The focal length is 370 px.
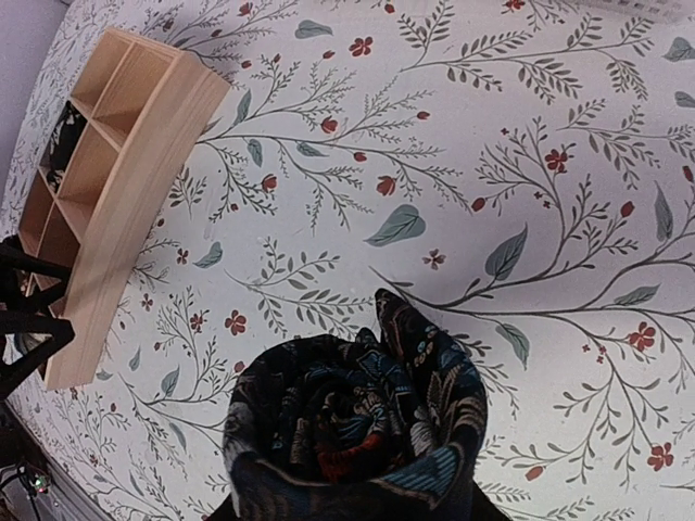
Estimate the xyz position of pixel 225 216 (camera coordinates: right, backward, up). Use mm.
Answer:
(-84, -242, 28)

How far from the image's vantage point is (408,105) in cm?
20.4

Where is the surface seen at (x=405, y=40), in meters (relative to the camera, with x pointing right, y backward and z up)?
(0.036, -0.207, 0.139)

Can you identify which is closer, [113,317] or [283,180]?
[283,180]

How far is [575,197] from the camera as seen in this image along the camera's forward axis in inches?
6.65

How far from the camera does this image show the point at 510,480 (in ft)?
0.549

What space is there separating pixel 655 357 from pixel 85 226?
0.391 metres

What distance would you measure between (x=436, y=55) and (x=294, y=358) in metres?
0.194

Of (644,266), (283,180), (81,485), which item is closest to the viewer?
(644,266)

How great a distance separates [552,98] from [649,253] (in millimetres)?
101

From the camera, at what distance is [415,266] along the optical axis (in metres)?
0.196

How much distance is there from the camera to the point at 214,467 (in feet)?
0.766

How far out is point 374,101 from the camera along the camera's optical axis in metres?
0.212

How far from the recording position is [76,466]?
1.004ft

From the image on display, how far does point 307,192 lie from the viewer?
22.2cm

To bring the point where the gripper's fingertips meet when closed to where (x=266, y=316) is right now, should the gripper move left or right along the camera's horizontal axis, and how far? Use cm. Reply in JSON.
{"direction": "left", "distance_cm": 5.3}

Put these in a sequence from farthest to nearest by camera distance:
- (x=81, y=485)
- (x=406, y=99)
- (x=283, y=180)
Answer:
(x=81, y=485), (x=283, y=180), (x=406, y=99)

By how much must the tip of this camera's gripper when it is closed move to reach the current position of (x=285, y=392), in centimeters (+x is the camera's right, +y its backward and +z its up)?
(-1.9, -0.1, 1.6)

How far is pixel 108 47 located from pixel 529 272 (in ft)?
1.234

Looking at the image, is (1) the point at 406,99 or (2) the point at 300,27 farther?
(2) the point at 300,27

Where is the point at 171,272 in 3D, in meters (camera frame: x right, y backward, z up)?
(-0.134, -0.257, -0.011)

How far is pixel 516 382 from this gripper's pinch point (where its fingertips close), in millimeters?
118

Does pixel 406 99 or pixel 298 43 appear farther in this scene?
pixel 298 43

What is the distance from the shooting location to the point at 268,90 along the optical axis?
0.239 metres

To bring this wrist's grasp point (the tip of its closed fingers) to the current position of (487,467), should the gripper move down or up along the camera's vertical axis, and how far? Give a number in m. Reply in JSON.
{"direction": "down", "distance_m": 0.063}

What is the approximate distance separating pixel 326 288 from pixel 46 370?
0.858 feet

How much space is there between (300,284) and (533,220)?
5.39 inches
